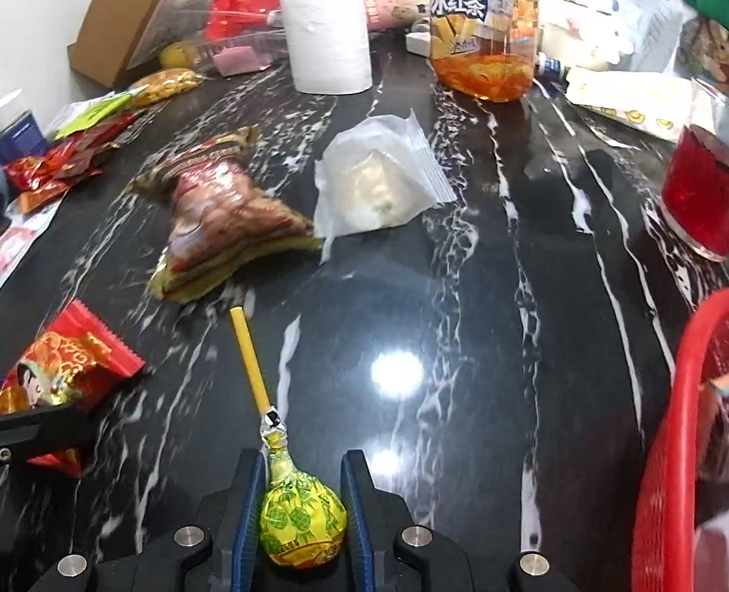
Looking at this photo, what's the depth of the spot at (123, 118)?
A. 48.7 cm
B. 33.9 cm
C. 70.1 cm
B. 33.9 cm

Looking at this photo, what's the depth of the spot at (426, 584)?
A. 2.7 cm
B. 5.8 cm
B. 5.8 cm

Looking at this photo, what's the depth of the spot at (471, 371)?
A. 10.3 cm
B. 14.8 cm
B. 14.8 cm

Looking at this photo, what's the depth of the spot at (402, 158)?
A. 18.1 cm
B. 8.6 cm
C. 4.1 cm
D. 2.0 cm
A. 18.1 cm

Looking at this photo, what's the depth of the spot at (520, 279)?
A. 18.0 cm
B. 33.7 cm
A. 18.0 cm

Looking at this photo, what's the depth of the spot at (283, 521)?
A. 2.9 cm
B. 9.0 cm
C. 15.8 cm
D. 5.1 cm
B. 9.0 cm

